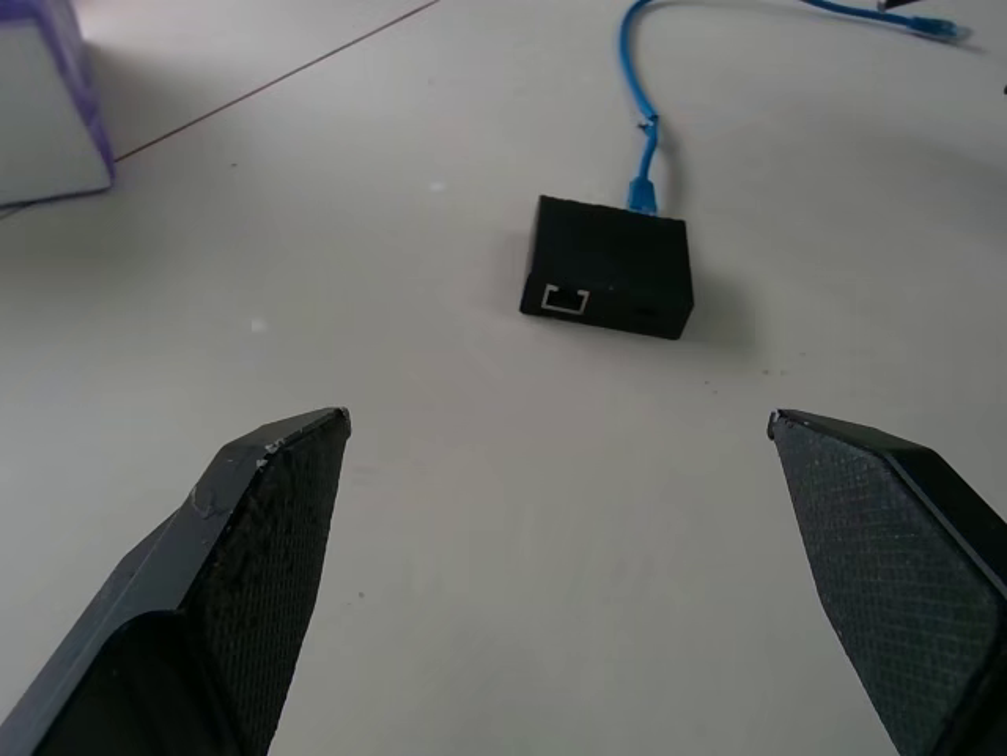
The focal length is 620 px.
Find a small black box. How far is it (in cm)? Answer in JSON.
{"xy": [606, 266], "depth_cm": 20.4}
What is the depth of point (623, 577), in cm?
15.3
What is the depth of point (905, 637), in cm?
6.7
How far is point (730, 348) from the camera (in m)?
0.21
